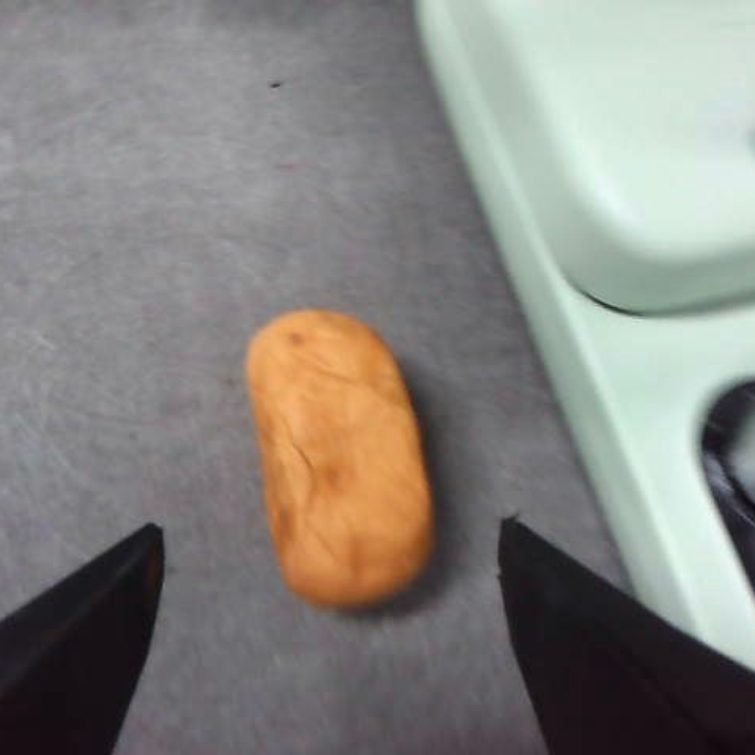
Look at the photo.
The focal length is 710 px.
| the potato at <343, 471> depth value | 20.0 centimetres |
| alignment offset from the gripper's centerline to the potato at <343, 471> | 0.3 centimetres right, 2.5 centimetres down |
